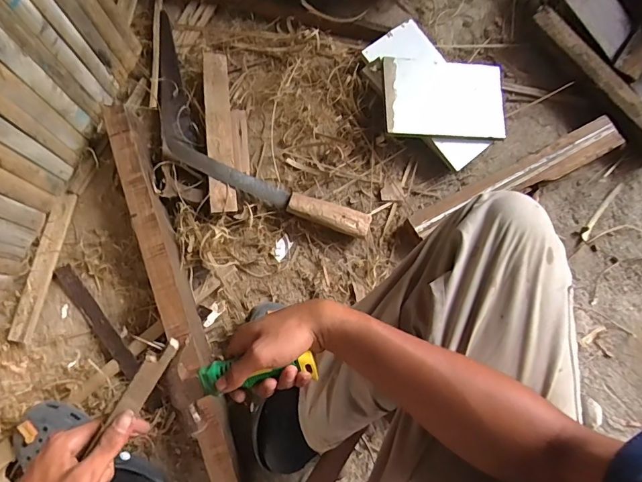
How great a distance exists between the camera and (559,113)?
0.821 m

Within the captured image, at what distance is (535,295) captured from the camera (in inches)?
17.21

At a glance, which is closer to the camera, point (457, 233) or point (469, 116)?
point (457, 233)

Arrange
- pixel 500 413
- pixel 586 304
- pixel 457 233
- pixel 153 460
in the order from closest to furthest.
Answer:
pixel 500 413, pixel 457 233, pixel 153 460, pixel 586 304

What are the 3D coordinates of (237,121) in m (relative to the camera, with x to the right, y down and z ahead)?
(-0.157, -0.224, 0.772)

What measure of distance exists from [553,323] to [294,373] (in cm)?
27.5

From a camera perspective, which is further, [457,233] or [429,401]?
[457,233]

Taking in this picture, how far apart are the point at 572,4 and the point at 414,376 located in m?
0.852

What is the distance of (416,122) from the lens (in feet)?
2.505

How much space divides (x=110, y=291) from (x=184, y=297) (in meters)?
0.144

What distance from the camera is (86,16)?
2.046ft

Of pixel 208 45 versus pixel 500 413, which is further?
pixel 208 45

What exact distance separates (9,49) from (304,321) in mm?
514

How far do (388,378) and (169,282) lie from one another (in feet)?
1.339

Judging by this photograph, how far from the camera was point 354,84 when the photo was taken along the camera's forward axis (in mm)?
791

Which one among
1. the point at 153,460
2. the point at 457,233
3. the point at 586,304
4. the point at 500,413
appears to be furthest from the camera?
the point at 586,304

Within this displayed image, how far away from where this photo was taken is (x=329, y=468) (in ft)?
1.926

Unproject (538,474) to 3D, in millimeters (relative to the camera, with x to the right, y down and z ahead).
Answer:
(179, 192, 341)

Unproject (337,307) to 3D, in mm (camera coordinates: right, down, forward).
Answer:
(16, 67, 414)

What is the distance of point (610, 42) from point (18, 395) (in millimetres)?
1235

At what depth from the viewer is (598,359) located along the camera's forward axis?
0.739 m

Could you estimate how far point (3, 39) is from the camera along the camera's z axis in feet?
1.689

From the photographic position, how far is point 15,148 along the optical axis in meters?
0.596
